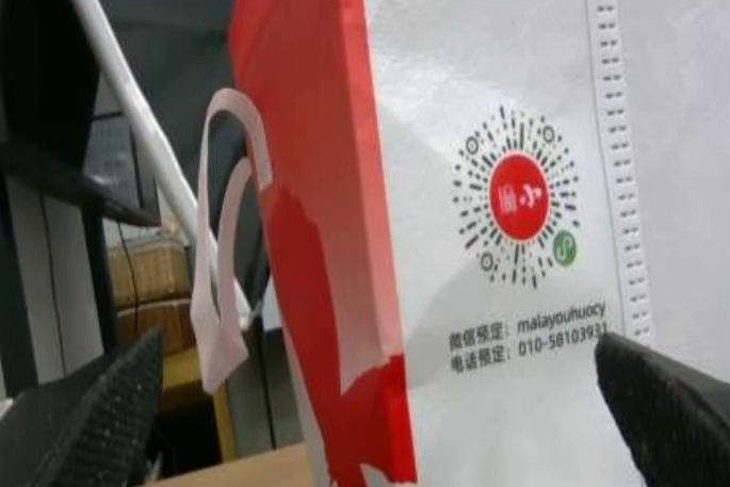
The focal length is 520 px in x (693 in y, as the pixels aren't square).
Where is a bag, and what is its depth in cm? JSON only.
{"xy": [434, 82], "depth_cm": 17.6}
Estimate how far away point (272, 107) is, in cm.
23.8
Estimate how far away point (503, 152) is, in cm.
18.4
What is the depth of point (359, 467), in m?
0.216
